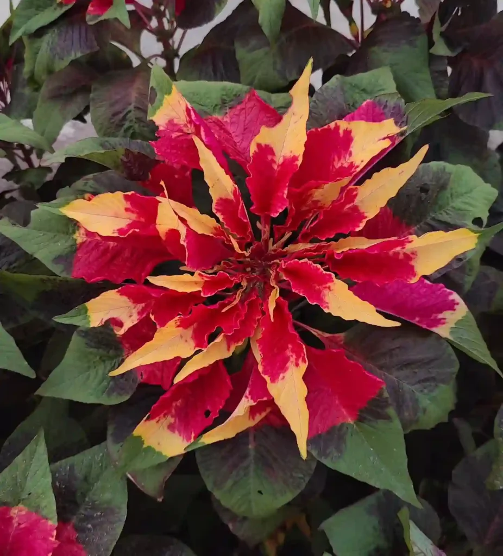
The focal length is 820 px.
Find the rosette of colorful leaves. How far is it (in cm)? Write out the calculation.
Location: (261, 267)
Endpoints: (114, 374), (425, 151)
Size in pixels = sqrt((425 - 114)**2 + (374 - 151)**2) = 383 px
Real size ~ 25.5 cm
Distance from the camera = focal length * real size / size in pixels = 820 * 25.5 / 383 = 54.6 cm
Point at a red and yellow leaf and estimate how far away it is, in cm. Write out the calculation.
Location: (284, 368)
Endpoints: (276, 299), (304, 459)
Size in pixels = sqrt((304 - 276)**2 + (459 - 299)**2) = 162 px
Real size ~ 10.3 cm
Distance from the camera = focal length * real size / size in pixels = 820 * 10.3 / 162 = 52.1 cm
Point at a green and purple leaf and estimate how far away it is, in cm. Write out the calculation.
Location: (255, 470)
Endpoints: (201, 473), (315, 466)
Size in pixels = sqrt((315 - 201)**2 + (473 - 466)**2) = 114 px
Real size ~ 8.0 cm
Distance from the camera = focal length * real size / size in pixels = 820 * 8.0 / 114 = 57.5 cm
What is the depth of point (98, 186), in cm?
60.2
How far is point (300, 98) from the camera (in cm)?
52.0
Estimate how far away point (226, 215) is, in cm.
54.7
